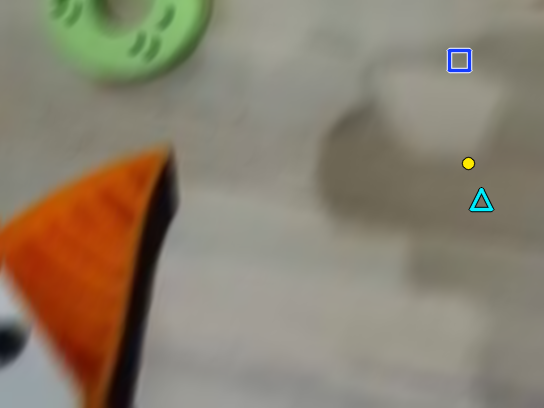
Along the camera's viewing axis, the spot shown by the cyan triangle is 44 centimetres out.
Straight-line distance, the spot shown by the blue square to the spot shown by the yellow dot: 6 centimetres.
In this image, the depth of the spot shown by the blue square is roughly 43 centimetres.
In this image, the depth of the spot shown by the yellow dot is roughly 44 centimetres.
